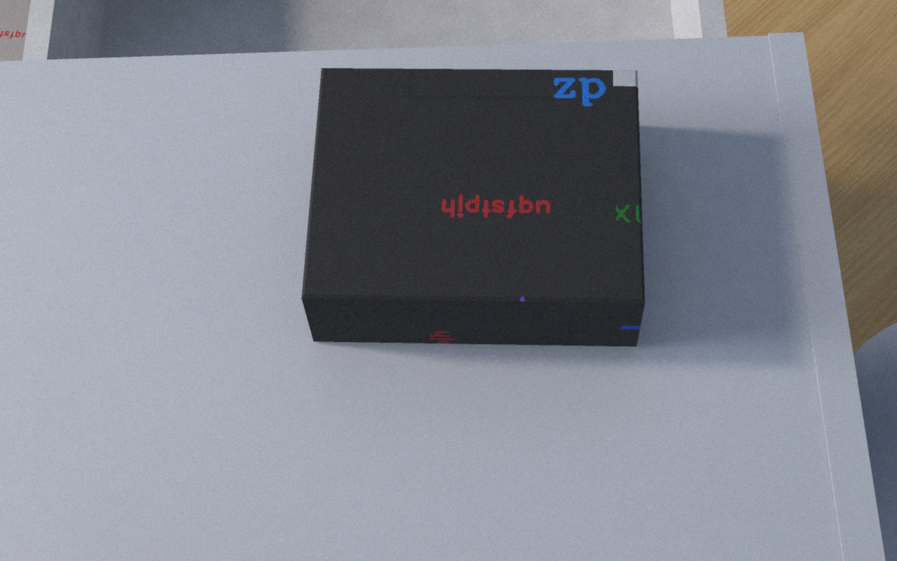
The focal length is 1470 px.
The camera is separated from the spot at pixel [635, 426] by 38.7 centimeters.
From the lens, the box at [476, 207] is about 38.6 centimeters away.
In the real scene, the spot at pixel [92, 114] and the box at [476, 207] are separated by 12.8 centimeters, point to point.
